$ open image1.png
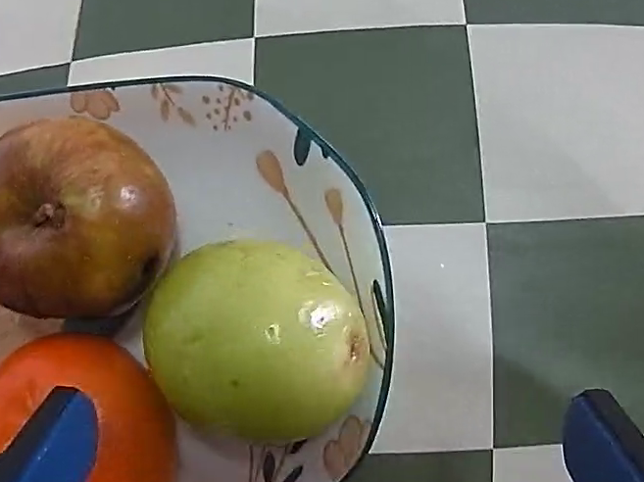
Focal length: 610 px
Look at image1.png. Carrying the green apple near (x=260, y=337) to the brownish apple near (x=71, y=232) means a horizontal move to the left in the frame.
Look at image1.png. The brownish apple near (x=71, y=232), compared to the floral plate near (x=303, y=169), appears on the left side in the image.
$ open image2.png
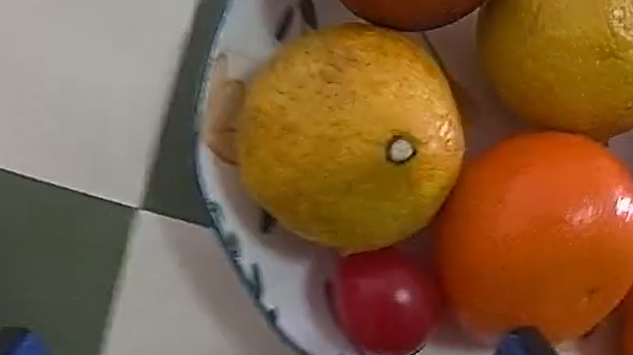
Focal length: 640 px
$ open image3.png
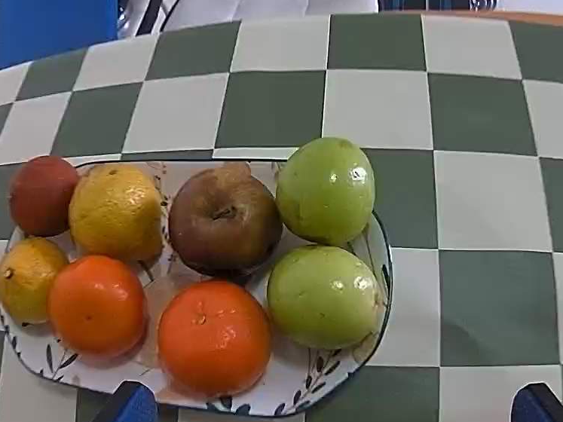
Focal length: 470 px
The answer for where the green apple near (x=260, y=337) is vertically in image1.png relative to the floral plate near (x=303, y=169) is down.
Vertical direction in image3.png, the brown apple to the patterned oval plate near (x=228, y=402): down.
